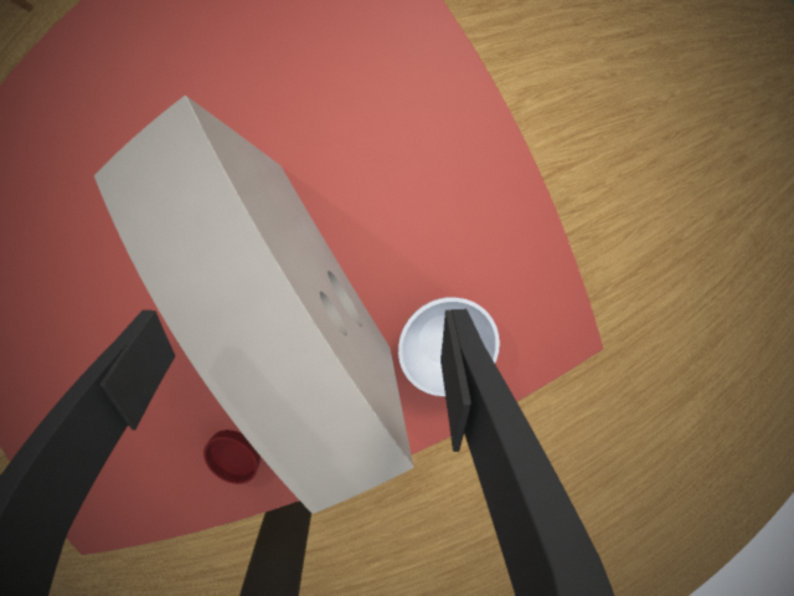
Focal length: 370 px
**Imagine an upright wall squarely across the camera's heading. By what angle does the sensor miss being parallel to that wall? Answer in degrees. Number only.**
79

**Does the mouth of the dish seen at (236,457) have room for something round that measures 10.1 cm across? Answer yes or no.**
no

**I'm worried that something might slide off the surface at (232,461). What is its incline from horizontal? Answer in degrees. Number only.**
0

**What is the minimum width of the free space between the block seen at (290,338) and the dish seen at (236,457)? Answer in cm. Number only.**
11.4

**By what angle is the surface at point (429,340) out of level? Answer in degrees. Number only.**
0

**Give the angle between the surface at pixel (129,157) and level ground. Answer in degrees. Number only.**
0

